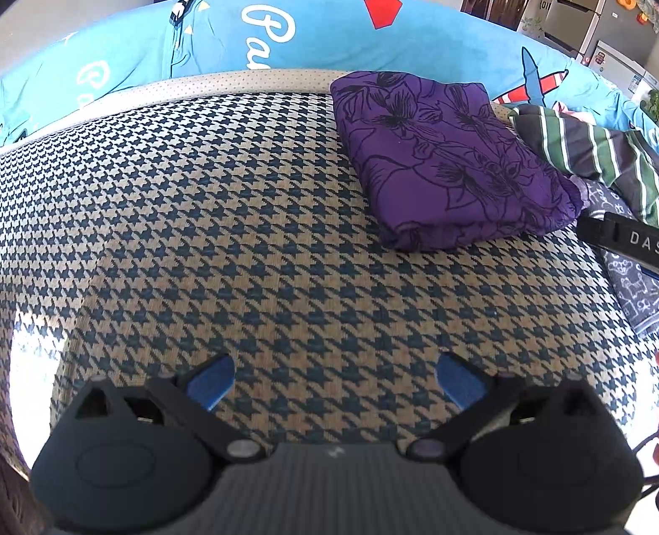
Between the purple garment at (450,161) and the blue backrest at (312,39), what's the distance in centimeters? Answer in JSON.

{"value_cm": 30}

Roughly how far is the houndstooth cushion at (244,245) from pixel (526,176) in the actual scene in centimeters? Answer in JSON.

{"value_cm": 32}

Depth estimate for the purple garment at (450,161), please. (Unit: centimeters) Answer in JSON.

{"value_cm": 28}

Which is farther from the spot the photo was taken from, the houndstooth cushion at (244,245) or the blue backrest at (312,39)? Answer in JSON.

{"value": "blue backrest"}

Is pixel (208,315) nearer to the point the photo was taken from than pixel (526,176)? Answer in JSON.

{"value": true}

